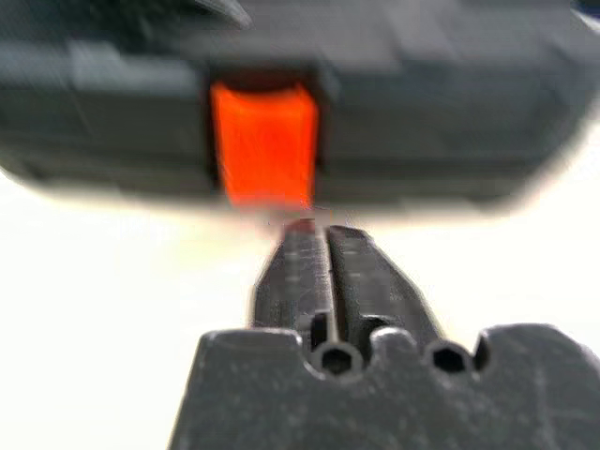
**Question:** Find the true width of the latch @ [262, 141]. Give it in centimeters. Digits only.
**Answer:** 3.0

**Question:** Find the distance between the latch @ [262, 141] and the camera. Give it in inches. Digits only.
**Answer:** 4.2

